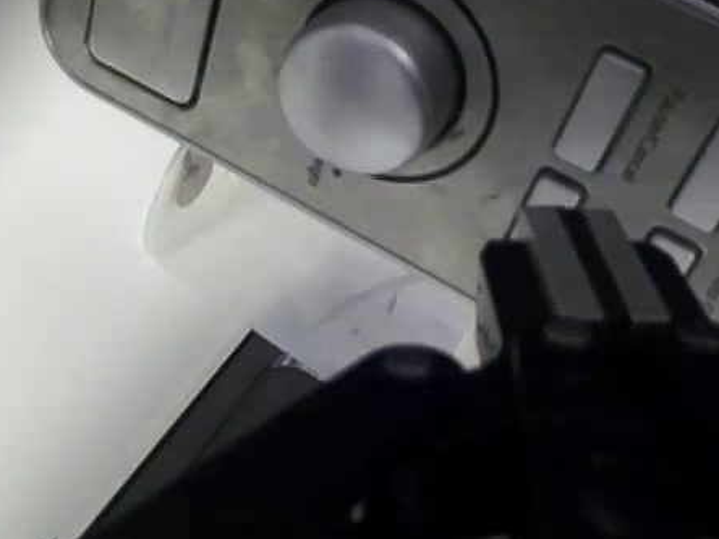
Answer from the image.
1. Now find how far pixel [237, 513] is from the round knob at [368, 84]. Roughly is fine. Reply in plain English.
~116 mm
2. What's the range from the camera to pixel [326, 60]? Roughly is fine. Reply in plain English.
205 mm from the camera.
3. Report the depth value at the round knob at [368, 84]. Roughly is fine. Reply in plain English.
Roughly 204 mm.
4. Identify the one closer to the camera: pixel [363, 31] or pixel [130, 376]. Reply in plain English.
It's pixel [363, 31].
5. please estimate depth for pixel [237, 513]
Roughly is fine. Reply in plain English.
Pixel [237, 513] sits about 101 mm away.
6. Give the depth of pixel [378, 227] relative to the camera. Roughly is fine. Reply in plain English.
I'd estimate 234 mm.
